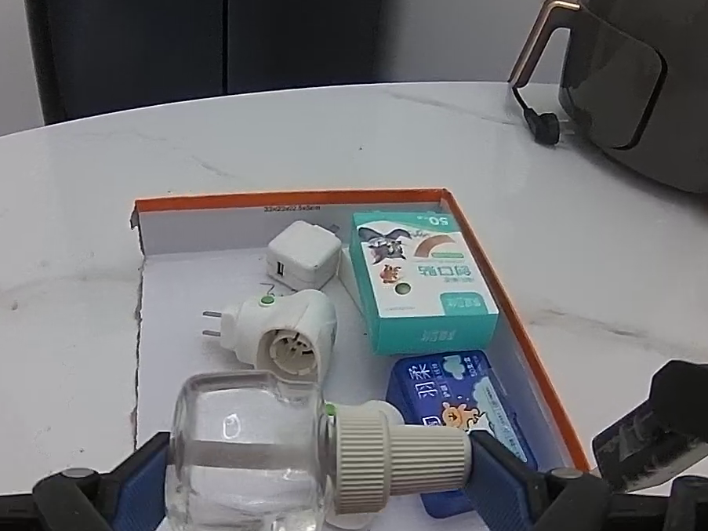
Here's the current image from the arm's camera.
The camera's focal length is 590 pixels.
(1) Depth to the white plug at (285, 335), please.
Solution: 0.311m
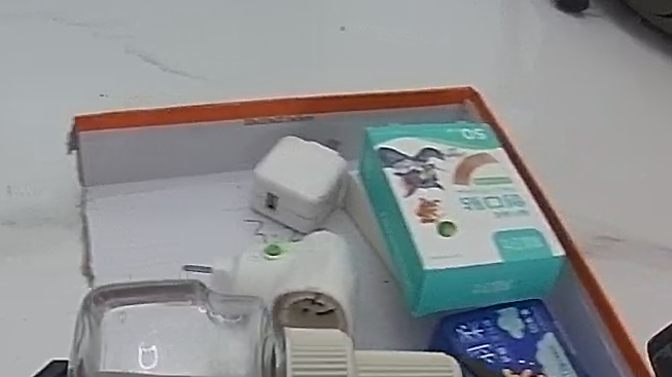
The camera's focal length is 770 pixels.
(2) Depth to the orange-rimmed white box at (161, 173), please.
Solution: 0.420m
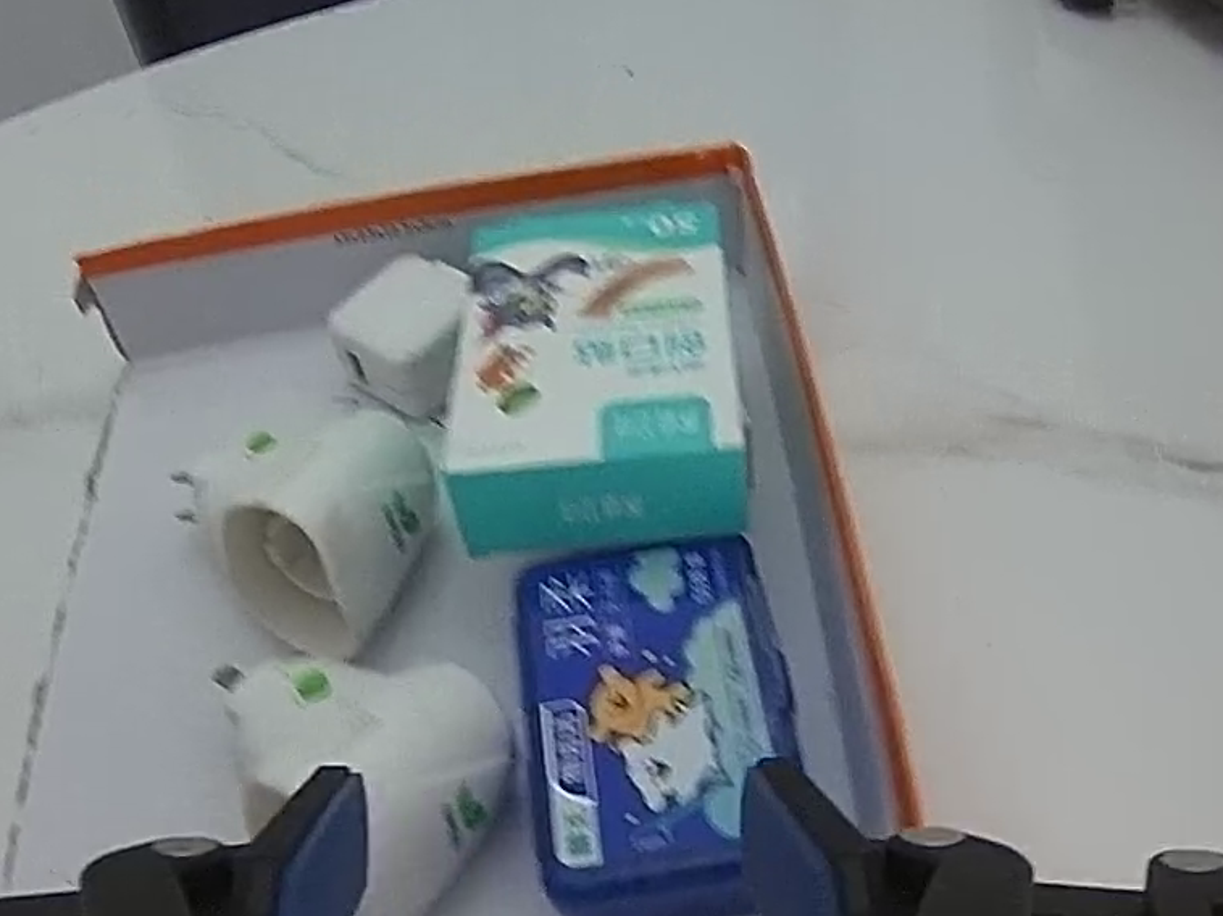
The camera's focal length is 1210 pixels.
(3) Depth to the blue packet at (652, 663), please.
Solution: 0.267m
